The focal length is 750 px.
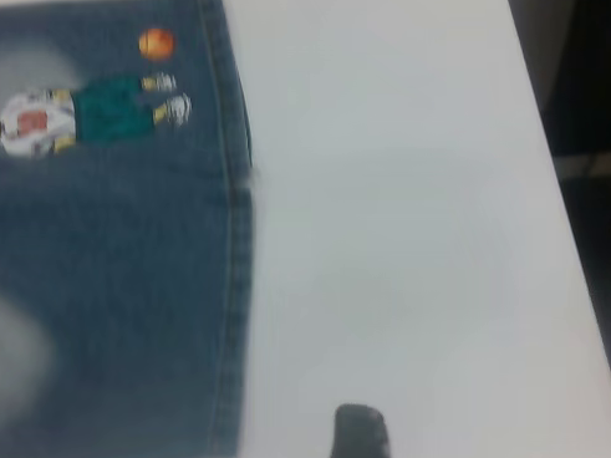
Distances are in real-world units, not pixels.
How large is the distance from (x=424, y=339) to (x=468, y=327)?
0.095ft

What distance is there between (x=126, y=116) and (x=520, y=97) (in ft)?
0.963

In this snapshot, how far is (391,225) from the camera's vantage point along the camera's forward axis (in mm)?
522

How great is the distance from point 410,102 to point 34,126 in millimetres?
282

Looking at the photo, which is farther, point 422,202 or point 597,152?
point 597,152

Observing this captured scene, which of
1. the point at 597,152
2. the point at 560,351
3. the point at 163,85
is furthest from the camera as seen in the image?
the point at 597,152

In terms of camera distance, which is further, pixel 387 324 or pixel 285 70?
pixel 285 70

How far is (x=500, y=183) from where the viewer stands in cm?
53.7

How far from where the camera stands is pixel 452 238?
517mm

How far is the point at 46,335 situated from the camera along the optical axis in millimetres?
486

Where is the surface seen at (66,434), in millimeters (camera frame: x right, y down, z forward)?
(-145, 126, 455)

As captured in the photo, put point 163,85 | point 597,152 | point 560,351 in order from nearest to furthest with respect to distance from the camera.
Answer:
point 560,351 → point 163,85 → point 597,152

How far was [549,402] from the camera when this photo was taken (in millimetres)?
464

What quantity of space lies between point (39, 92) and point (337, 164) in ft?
0.784

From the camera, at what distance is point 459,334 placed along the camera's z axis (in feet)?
1.590

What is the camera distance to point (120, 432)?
0.454 metres

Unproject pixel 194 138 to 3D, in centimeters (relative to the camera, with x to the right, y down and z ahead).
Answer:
(-8.1, -6.6, 55.6)

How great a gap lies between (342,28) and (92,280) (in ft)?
0.919

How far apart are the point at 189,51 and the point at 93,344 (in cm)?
24.7

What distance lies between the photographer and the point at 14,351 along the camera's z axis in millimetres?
483

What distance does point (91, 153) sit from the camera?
551 millimetres

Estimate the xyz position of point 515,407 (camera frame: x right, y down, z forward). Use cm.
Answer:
(12.7, 10.9, 46.2)

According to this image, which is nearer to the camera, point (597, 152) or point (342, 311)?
point (342, 311)
